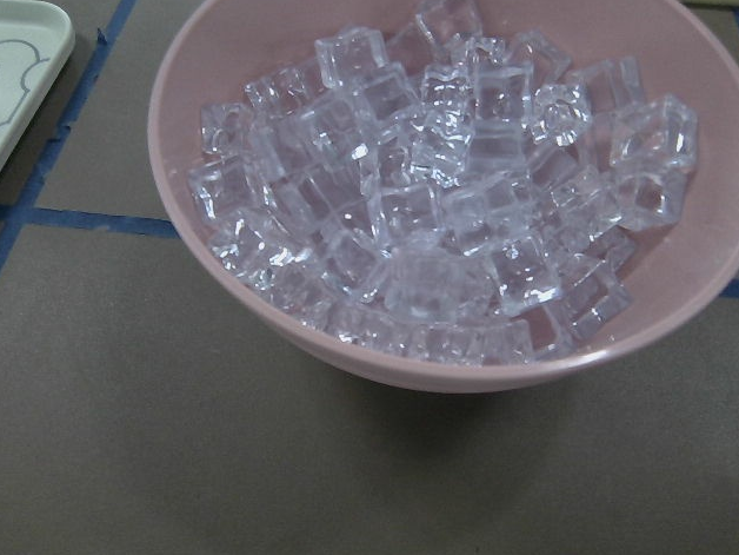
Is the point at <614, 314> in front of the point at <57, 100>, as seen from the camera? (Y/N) Y
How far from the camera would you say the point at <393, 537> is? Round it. 21cm
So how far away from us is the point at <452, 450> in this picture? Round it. 22cm
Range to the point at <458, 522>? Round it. 21cm
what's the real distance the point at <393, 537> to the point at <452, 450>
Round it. 4cm
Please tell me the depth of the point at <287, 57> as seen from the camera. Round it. 24cm
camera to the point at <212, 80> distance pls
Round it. 21cm
